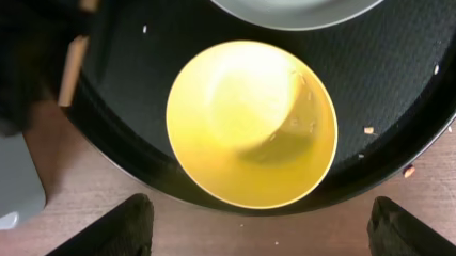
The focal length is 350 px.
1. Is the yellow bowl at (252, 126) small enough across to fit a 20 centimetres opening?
Yes.
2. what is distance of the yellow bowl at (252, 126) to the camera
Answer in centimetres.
28.5
